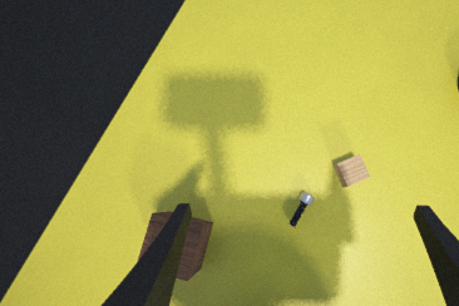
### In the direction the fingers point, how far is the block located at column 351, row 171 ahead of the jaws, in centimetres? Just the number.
10.4

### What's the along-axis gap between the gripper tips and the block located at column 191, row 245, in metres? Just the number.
0.049

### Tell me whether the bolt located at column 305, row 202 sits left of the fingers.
No.

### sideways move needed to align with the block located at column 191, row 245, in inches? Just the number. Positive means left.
+2.9

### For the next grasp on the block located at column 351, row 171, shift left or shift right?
right

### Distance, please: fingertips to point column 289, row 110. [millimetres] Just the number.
164

